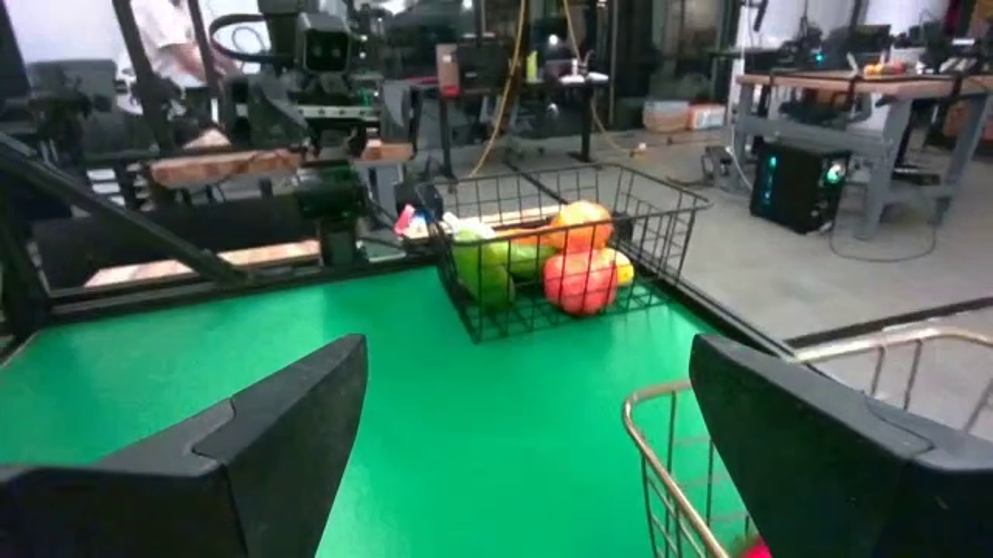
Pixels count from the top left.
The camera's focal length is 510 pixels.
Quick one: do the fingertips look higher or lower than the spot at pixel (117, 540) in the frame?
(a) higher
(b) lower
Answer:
(a) higher
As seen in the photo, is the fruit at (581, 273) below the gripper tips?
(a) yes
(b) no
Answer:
(b) no
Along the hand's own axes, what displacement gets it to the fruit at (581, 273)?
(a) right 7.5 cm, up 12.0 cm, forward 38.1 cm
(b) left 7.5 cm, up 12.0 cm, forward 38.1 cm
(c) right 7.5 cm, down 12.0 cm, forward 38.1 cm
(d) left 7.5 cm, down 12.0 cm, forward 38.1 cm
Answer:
(c) right 7.5 cm, down 12.0 cm, forward 38.1 cm
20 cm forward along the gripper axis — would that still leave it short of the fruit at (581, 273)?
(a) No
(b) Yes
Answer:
(b) Yes
